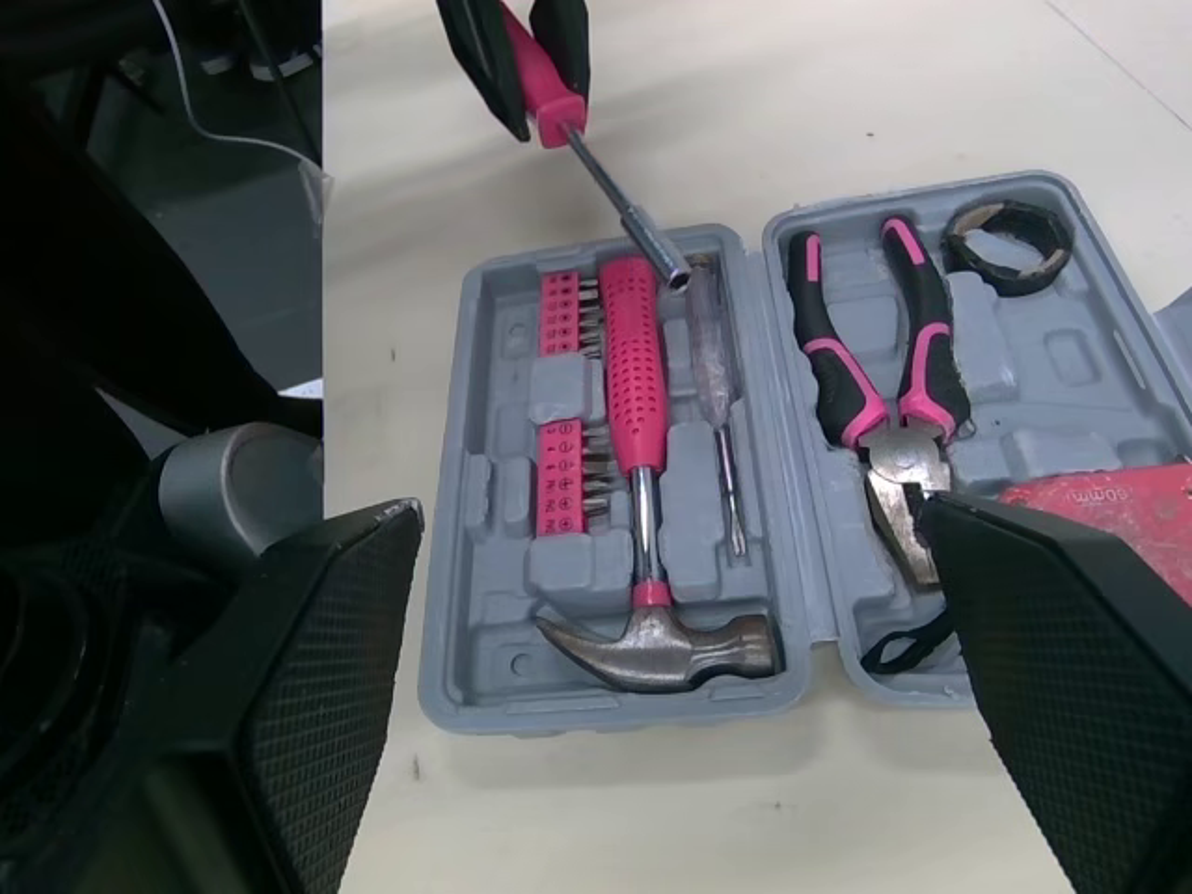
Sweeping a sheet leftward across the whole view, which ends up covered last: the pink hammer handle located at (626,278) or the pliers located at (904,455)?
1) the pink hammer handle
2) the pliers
1) the pink hammer handle

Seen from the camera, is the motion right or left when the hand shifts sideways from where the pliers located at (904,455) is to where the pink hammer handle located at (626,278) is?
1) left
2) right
1) left

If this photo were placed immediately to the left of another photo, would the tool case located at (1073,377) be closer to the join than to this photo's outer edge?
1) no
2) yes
2) yes

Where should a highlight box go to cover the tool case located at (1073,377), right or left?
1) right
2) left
1) right

